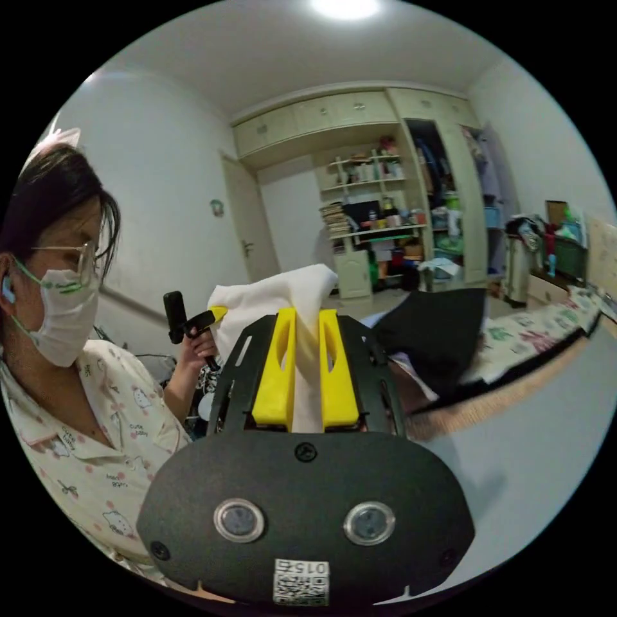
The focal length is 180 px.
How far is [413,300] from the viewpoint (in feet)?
1.711
